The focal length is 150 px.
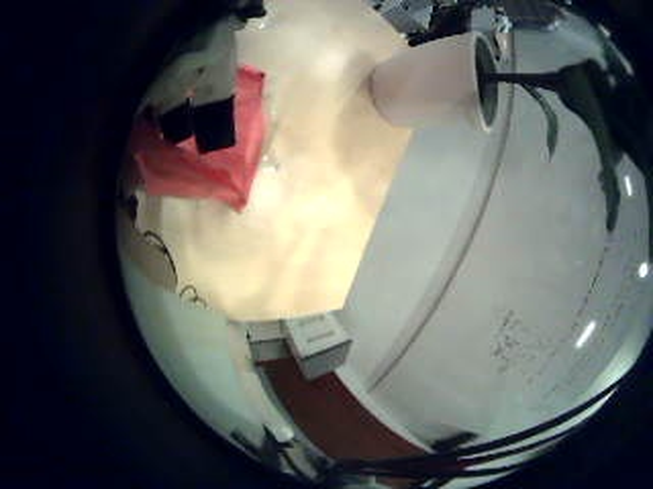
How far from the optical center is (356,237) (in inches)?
14.88

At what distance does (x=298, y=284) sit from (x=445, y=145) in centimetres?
90.6

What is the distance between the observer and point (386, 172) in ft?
1.23

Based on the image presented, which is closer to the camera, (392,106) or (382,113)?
(392,106)

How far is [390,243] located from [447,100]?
0.83m

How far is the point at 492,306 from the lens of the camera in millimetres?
523

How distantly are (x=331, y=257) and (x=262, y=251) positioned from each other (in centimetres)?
15.7

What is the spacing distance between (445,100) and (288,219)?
0.32 m

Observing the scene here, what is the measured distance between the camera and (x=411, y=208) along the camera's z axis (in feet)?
2.87

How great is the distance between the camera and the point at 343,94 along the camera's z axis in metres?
0.23

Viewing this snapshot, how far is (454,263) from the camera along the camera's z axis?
2.235ft

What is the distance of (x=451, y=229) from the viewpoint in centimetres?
71.4

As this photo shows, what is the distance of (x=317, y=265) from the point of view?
32.3 centimetres

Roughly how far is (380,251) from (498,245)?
26.55 inches

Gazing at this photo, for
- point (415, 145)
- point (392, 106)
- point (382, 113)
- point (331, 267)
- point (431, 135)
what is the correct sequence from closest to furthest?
1. point (392, 106)
2. point (382, 113)
3. point (331, 267)
4. point (431, 135)
5. point (415, 145)

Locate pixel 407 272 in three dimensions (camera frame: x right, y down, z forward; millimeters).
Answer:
(87, 319, 827)

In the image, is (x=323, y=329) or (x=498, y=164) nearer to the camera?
(x=498, y=164)

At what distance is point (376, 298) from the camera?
36.60 inches

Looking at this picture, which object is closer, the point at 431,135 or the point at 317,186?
the point at 317,186

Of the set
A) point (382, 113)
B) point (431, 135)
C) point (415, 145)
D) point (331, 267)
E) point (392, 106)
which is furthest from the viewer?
point (415, 145)

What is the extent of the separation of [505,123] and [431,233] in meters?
0.71

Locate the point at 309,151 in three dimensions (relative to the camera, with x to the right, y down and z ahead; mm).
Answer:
(-142, -110, 233)

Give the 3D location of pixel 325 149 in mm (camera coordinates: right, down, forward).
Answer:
(-120, -119, 252)
